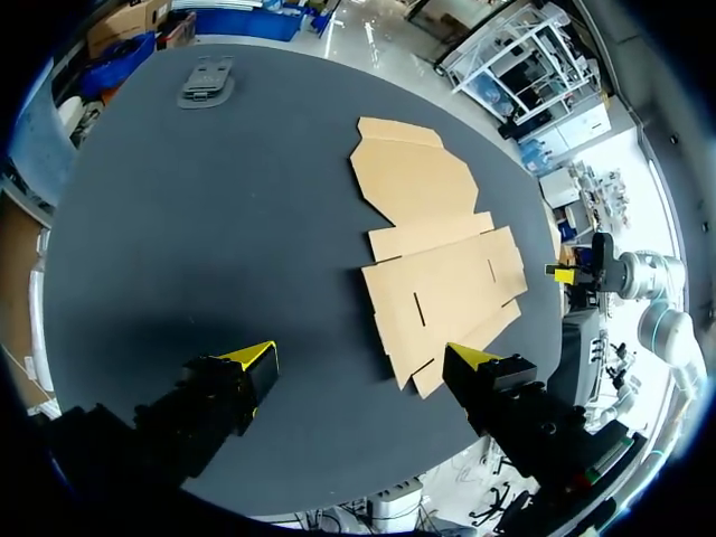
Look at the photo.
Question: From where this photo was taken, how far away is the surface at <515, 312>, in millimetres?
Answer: I'd say 391mm.

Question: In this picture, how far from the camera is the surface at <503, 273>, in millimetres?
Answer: The depth is 393mm.

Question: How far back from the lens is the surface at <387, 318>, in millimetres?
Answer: I'd estimate 258mm.

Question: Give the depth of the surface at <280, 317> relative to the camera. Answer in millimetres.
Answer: 209mm or so.

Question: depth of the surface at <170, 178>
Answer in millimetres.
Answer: The depth is 178mm.

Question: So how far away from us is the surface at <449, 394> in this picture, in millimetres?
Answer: Depth: 279mm.

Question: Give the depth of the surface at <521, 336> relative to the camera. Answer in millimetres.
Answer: The surface at <521, 336> sits about 397mm away.

